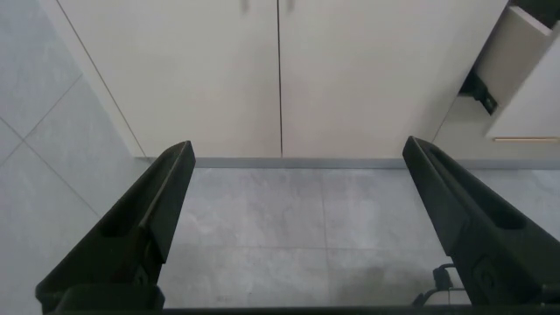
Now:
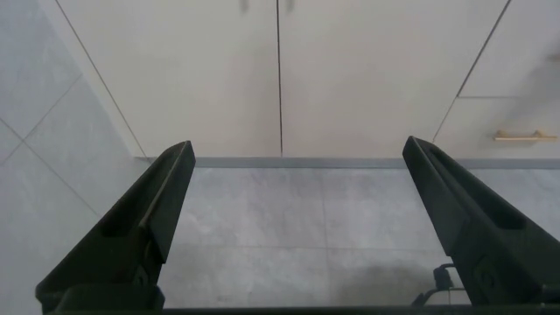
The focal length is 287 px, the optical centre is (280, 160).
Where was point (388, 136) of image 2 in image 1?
[388, 137]
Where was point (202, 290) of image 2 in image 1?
[202, 291]
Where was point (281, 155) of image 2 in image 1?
[281, 155]
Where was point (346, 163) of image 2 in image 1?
[345, 163]
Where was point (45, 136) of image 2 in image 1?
[46, 135]
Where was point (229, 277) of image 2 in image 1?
[229, 277]
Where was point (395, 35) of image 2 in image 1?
[395, 36]
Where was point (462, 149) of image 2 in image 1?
[462, 149]
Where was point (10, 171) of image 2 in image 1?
[10, 171]
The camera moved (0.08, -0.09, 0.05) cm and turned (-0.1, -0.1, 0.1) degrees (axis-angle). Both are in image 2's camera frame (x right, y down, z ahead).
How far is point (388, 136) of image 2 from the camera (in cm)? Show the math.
In image 1: (388, 137)
Lens distortion: small
With the camera's turn undone = (388, 137) rotated by (0.1, 0.1, -0.1) degrees = (389, 136)
Disparity in x = 389 - 388 = 1 px, too small to triangulate
Depth ~ 82.1 cm
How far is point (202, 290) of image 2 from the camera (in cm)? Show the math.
In image 1: (202, 291)
Lens distortion: small
With the camera's turn undone = (202, 291) rotated by (0.1, 0.1, -0.1) degrees = (203, 290)
Disparity in x = 203 - 202 = 1 px, too small to triangulate
Depth ~ 77.0 cm
